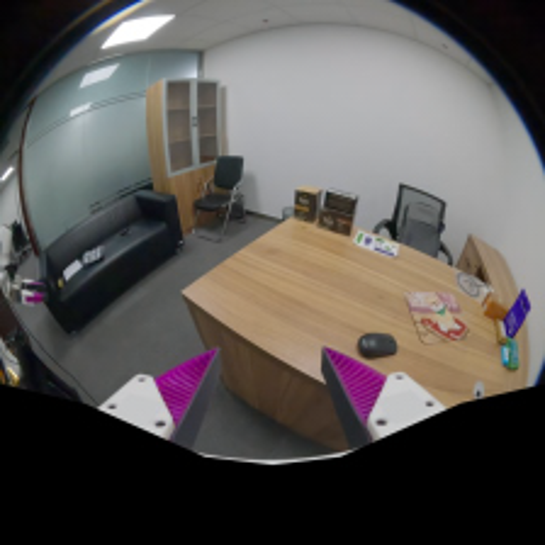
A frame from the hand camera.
The distance from the surface at 256,217 to the surface at 439,173 is 2.18 meters.
Checking the worktop at 293,281 against the surface at 256,217, the farther from the camera turns out to be the surface at 256,217.
The direct distance between the worktop at 293,281 and the mouse at 375,344 works out to 0.31 meters.
In camera coordinates, the mouse at 375,344 has a depth of 0.43 meters.
Measured from the camera, the farther of the surface at 361,186 and the surface at 439,173 is the surface at 361,186.
A string stretched from the surface at 361,281 to the surface at 139,242 would measure 1.68 meters.
